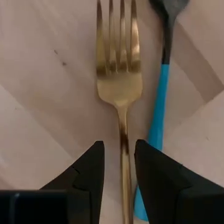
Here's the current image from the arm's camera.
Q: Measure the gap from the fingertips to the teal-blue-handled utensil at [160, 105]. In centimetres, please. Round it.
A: That's about 3 centimeters.
